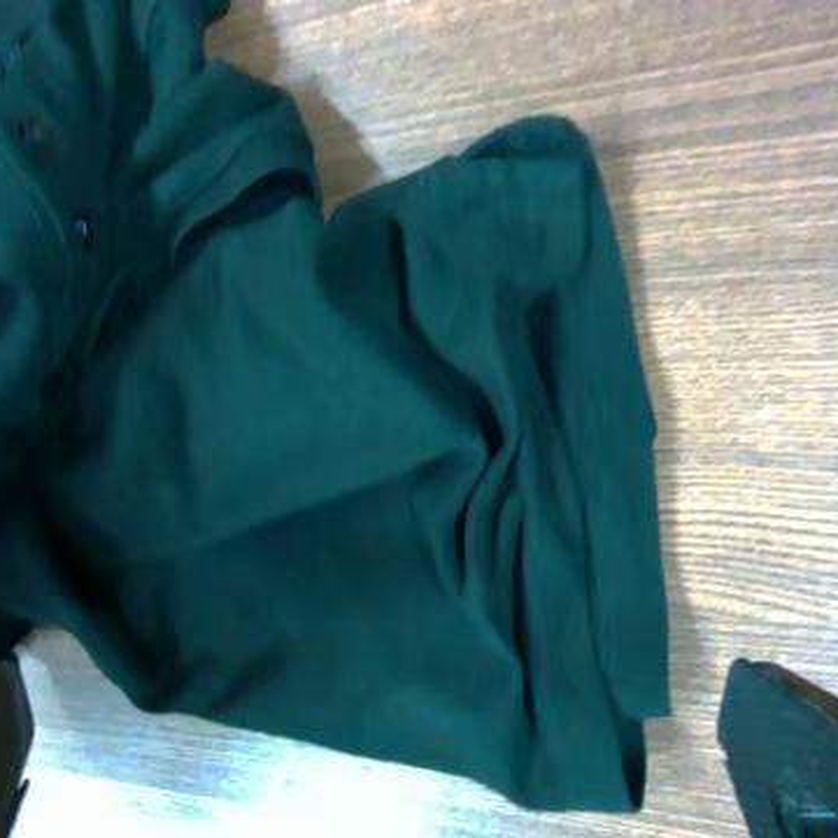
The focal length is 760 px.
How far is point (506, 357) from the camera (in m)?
0.235
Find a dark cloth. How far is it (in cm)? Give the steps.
Pixel: (219, 429)
Endpoints: (191, 714), (278, 91)
Span in the image = √((278 - 191)² + (714 - 91)²) = 629 px
True span ≈ 23.5 cm
Distance = focal length × true span / span in the image = 760 × 23.5 / 629 = 28.4 cm
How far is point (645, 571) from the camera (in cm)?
23.4
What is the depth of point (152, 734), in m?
0.315
